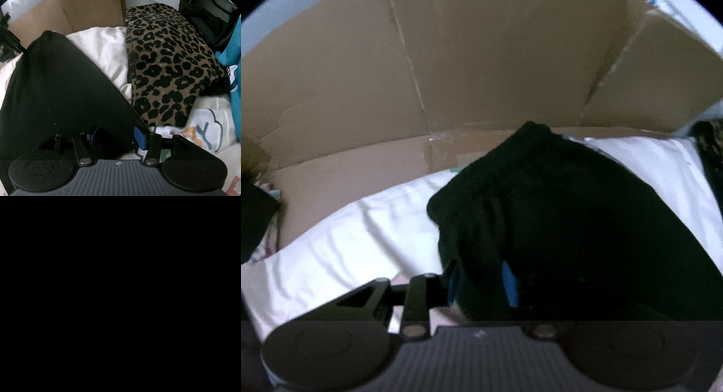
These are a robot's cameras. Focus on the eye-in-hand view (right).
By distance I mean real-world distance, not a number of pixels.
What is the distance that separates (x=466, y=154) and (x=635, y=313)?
24.0 centimetres

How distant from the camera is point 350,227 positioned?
8.77 inches

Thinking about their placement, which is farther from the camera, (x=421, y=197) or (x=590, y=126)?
(x=590, y=126)

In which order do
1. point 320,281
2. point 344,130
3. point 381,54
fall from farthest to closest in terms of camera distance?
point 344,130 → point 320,281 → point 381,54

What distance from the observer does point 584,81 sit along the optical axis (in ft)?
0.67

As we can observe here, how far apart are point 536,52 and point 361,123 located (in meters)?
0.23

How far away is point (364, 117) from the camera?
234 millimetres

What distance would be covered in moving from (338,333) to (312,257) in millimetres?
232

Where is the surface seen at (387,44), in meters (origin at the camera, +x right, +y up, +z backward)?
(-0.086, 0.153, -0.149)

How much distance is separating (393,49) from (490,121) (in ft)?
0.49

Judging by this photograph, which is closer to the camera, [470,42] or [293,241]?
[470,42]

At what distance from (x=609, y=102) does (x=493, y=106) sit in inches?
6.05

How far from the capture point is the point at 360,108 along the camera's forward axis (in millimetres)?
219

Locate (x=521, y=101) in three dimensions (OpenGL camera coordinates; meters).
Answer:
(0.048, 0.129, -0.237)

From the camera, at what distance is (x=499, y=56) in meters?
0.18

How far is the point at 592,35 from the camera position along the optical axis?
143mm

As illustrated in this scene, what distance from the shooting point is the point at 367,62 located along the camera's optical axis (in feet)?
0.53

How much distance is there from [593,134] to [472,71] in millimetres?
189

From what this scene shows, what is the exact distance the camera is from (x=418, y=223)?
0.717 ft

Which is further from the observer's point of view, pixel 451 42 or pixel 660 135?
pixel 660 135

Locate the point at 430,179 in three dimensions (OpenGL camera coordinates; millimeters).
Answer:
(-54, 34, -236)

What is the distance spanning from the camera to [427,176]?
0.24 metres

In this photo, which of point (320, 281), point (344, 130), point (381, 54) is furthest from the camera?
point (344, 130)
